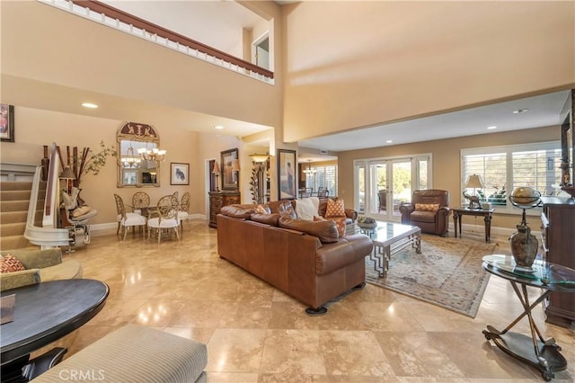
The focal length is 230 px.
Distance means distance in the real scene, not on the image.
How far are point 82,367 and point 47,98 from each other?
13.0 ft

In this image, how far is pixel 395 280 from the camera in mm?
3090

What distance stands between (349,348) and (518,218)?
6.28 metres

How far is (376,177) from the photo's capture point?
811cm

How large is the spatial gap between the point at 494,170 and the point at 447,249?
300 centimetres

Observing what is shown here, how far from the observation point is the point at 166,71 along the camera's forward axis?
359 centimetres

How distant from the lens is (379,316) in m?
2.26

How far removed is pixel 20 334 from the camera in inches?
43.5

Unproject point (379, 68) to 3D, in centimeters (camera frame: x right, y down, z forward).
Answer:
(150, -199, 369)

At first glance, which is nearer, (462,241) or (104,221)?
(462,241)

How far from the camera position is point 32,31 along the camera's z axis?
8.75 ft

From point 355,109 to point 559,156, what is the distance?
4.83 meters

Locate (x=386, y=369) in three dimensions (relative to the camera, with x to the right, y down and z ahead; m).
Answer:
(0.71, 1.27, 1.63)

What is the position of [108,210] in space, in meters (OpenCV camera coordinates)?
(-5.25, 0.57, 6.65)

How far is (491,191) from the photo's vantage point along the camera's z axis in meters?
5.83

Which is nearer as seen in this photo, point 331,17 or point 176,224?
point 331,17

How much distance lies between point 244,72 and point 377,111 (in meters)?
2.81

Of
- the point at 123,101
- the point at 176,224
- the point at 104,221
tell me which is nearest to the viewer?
the point at 123,101

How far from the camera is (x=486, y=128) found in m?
5.17

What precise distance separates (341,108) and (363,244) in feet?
8.78

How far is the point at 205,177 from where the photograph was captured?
8.26 m

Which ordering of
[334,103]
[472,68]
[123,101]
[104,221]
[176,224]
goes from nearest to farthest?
[472,68]
[123,101]
[334,103]
[176,224]
[104,221]
